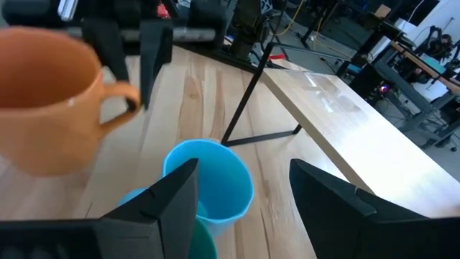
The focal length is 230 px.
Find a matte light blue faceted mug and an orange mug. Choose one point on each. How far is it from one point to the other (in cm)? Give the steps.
Matte light blue faceted mug: pixel (226, 187), depth: about 24.9 cm
Orange mug: pixel (54, 92), depth: about 20.1 cm
Difference in the image plane: about 17.5 cm
Depth difference = 24.9 - 20.1 = 4.8 cm
Distance = sqrt(difference in the image plane^2 + depth difference^2) = sqrt(17.5^2 + 4.8^2) = 18.1 cm
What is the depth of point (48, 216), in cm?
22.1
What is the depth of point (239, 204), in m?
0.217
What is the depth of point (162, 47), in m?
0.225
